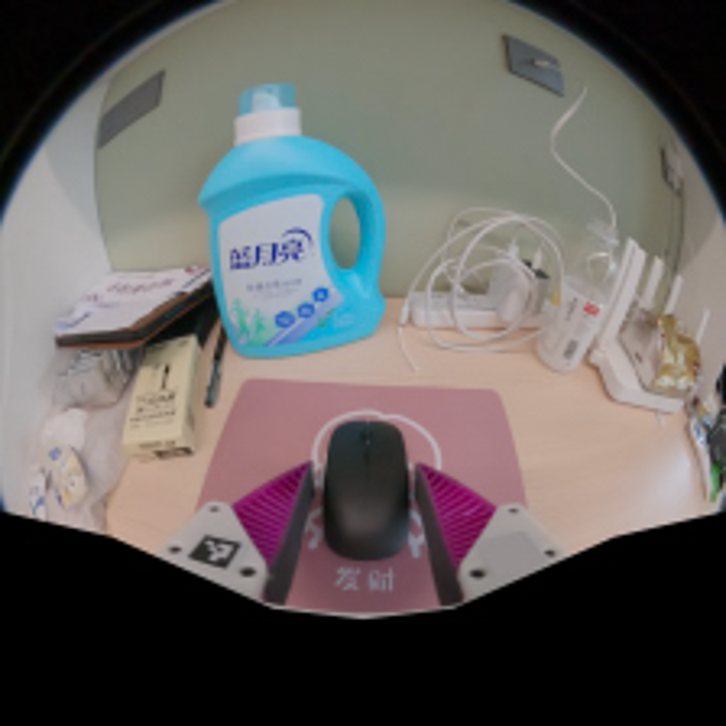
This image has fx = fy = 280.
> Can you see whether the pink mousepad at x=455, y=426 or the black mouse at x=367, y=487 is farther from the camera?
The pink mousepad
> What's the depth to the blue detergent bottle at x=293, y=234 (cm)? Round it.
22 cm
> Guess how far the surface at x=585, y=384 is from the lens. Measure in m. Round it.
0.27 m
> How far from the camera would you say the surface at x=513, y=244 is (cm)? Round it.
28 cm
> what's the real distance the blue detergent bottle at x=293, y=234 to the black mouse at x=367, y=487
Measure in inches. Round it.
8 in
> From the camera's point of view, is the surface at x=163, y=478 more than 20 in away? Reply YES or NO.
NO
